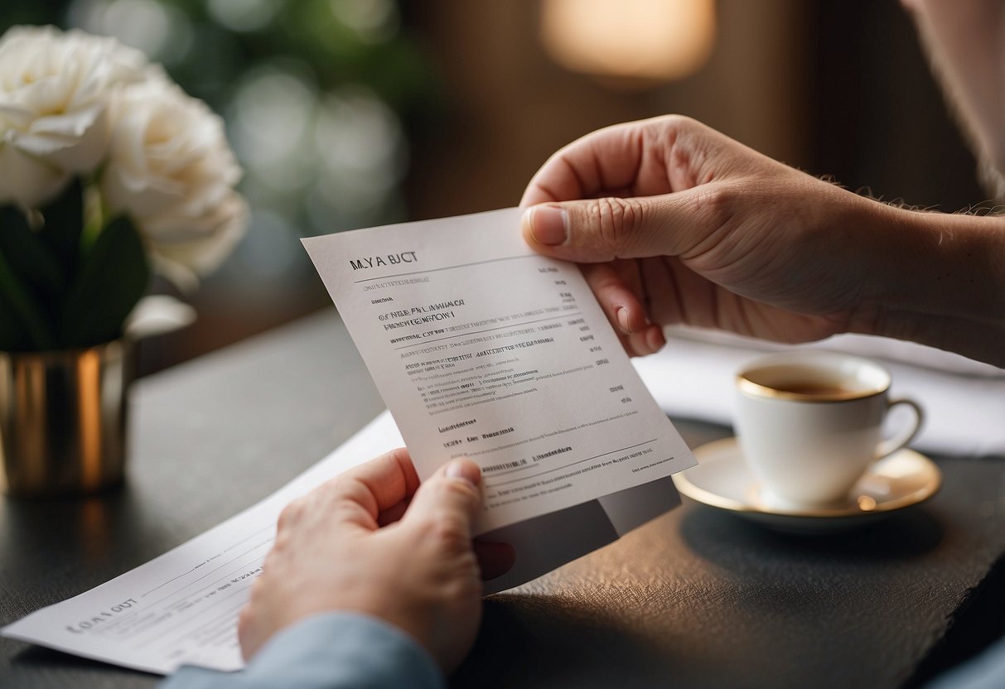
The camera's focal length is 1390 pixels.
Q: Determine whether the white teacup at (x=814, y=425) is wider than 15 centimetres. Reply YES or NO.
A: NO.
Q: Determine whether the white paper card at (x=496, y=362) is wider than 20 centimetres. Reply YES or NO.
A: NO.
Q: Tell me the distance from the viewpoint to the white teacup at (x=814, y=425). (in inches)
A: The white teacup at (x=814, y=425) sits 24.7 inches from the camera.
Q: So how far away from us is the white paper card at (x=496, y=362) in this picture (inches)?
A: The camera sees the white paper card at (x=496, y=362) at a depth of 23.1 inches.
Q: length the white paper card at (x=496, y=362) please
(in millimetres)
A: At its longest, the white paper card at (x=496, y=362) measures roughly 165 millimetres.
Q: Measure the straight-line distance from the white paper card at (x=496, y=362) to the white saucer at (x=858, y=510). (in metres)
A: The 3D distance between the white paper card at (x=496, y=362) and the white saucer at (x=858, y=510) comes to 0.180 metres.
